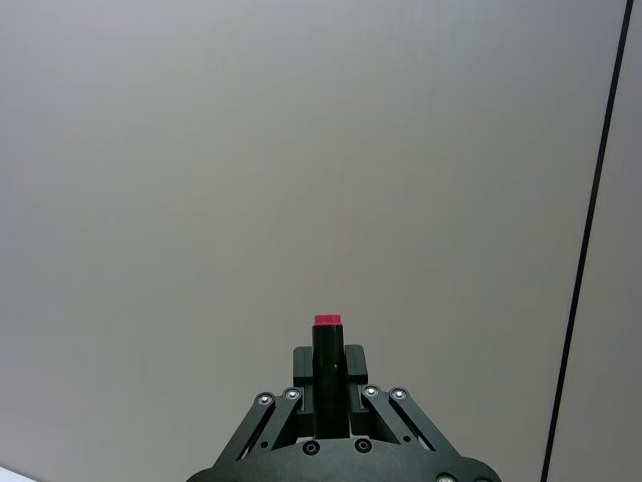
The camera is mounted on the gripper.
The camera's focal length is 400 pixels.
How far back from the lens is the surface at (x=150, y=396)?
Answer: about 39.3 cm
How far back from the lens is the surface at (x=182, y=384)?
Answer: about 38.3 cm
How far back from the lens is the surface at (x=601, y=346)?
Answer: about 28.6 cm
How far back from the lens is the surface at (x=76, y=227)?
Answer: about 41.2 cm
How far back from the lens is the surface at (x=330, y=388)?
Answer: about 14.8 cm
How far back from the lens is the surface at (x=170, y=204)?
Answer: about 38.9 cm
